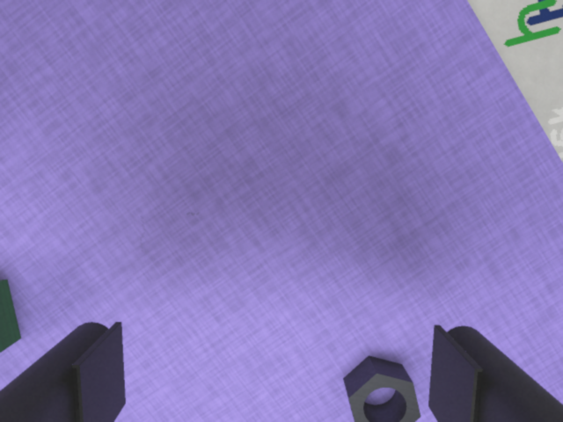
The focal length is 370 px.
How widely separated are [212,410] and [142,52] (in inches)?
5.84

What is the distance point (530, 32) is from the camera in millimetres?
140

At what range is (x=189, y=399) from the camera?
15.9 centimetres

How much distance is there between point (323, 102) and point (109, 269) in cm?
10.8

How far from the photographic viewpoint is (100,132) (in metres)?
0.143

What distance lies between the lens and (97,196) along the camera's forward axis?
147mm

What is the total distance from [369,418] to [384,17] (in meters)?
0.155

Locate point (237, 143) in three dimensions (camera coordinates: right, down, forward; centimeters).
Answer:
(-1.7, -2.6, 14.4)

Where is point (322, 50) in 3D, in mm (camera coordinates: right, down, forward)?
(15, -60, 139)

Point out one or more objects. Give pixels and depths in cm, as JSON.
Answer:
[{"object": "nut", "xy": [376, 378], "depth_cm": 14.3}]

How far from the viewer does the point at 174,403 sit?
15.9 cm

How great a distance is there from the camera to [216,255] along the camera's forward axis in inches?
5.91

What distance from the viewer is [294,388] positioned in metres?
0.158

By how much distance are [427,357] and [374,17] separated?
13.8cm

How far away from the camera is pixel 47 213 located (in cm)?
14.8
